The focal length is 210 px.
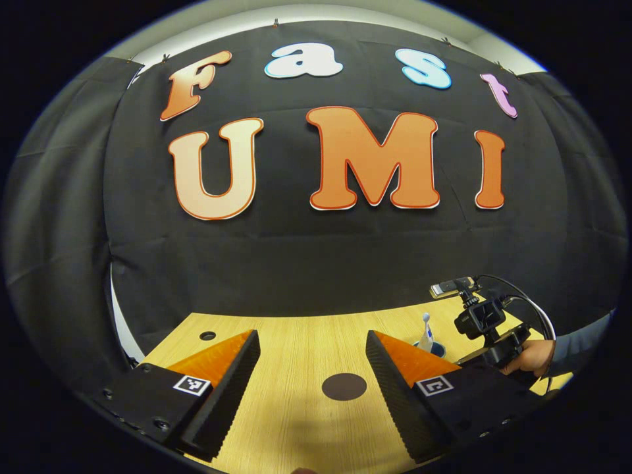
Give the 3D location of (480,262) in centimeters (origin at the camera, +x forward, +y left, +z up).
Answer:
(57.3, -58.4, -9.6)

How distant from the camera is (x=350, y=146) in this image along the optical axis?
1.405 feet

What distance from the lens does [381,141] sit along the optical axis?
0.433 metres

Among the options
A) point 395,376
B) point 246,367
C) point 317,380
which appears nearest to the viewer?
point 395,376

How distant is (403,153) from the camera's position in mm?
445

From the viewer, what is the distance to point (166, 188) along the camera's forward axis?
455 mm

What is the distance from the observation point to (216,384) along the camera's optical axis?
67mm

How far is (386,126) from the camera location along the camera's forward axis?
0.425 metres

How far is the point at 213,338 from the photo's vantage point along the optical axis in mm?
473

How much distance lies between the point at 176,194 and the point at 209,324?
1.451 ft

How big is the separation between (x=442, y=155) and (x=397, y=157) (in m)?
0.153

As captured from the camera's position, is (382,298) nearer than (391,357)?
No

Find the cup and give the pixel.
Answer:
(439, 349)

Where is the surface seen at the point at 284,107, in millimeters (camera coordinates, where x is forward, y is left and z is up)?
(394, 72, 337)

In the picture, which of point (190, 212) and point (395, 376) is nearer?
point (395, 376)

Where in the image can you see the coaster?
[344, 386]

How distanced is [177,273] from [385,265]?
591mm

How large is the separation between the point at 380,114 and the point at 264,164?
0.314m

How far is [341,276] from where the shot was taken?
21.08 inches
